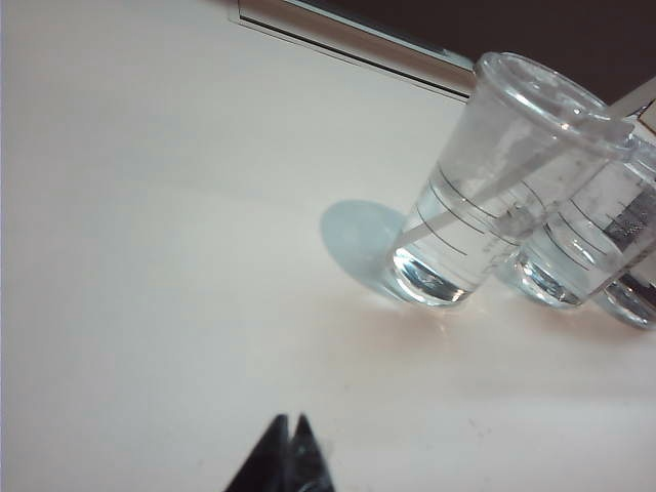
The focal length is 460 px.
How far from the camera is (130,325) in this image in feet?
0.738

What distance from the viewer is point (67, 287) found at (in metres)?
0.227

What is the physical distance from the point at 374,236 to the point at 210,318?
0.504 ft

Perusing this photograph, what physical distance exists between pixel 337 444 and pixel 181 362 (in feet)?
0.275

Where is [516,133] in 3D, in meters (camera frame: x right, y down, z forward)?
(0.091, -0.058, 0.237)

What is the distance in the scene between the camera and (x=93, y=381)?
200mm

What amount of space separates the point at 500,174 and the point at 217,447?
195 mm

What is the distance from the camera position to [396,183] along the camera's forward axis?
0.428 metres

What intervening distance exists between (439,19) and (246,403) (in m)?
0.709

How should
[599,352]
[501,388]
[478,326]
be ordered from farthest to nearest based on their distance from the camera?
[599,352], [478,326], [501,388]

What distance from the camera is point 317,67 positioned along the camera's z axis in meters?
0.557

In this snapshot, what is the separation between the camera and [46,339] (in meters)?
0.205

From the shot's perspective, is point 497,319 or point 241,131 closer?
point 497,319

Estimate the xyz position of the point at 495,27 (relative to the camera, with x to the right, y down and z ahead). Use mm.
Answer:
(258, -358, 761)

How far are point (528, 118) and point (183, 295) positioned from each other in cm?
19.8

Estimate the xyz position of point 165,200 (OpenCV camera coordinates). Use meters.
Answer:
(-0.109, -0.030, 0.296)

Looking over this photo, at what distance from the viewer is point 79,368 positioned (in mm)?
202

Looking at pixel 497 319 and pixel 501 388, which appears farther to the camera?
pixel 497 319

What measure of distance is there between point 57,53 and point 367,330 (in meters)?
0.322

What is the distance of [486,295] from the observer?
1.171 ft

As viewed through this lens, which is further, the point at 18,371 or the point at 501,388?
the point at 501,388

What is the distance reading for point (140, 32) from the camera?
1.458 feet

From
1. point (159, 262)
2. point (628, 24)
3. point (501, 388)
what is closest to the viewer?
point (159, 262)
